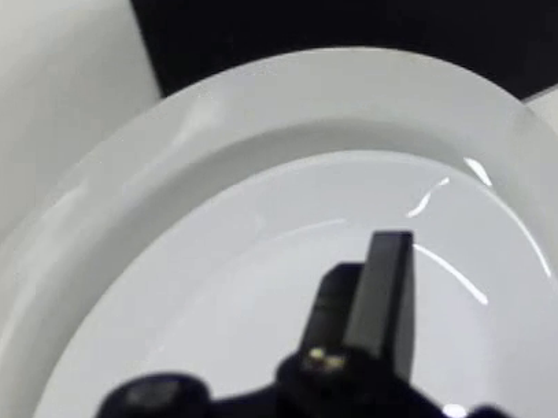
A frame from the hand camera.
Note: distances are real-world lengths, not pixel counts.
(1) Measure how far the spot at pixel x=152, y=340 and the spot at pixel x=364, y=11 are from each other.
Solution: 12 centimeters
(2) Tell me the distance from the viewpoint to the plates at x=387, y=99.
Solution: 29 centimeters
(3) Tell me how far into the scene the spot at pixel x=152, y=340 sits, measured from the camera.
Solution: 29 centimeters
